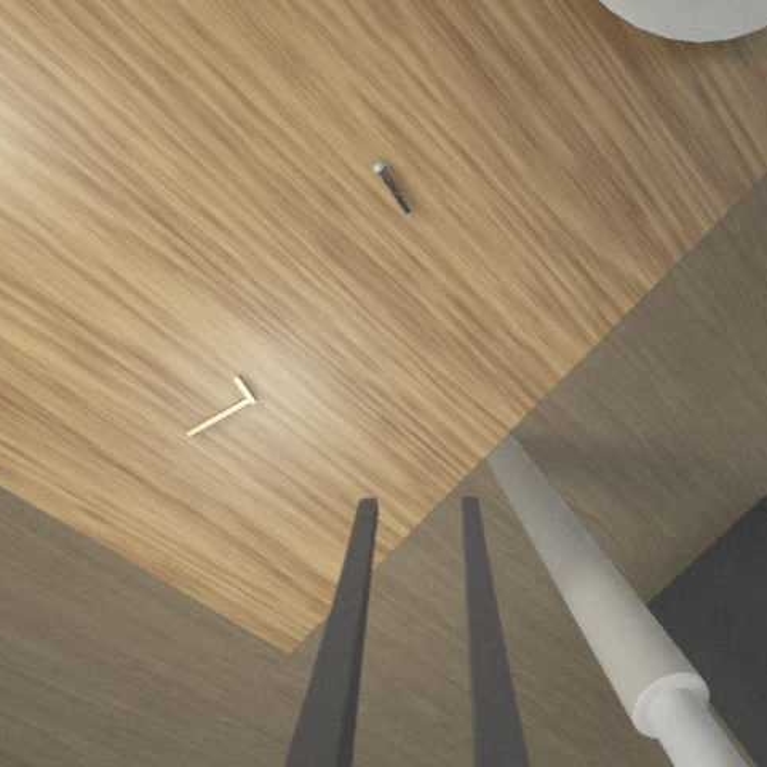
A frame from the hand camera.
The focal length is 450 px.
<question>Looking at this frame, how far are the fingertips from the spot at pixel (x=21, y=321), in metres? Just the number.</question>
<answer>0.363</answer>
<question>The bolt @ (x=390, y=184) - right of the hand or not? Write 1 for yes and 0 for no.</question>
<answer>0</answer>
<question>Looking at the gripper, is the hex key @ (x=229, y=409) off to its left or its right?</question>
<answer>left</answer>
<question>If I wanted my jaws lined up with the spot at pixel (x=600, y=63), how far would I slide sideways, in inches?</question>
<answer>right: 4.9</answer>
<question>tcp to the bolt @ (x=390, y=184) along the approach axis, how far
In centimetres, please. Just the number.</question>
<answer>27.2</answer>
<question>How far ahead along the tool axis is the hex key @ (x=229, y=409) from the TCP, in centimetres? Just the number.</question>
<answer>19.8</answer>
